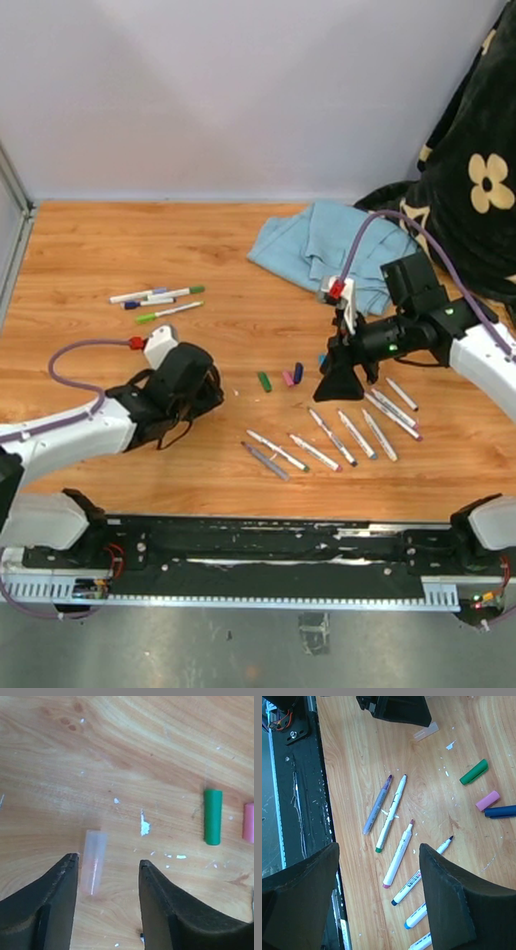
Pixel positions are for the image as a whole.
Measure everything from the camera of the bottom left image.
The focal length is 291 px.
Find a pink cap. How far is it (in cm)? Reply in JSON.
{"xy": [252, 822], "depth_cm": 22.7}
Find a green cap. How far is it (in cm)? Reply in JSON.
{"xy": [212, 817], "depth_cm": 20.9}
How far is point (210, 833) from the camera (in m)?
0.213
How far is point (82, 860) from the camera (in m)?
0.179
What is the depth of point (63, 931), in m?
0.107
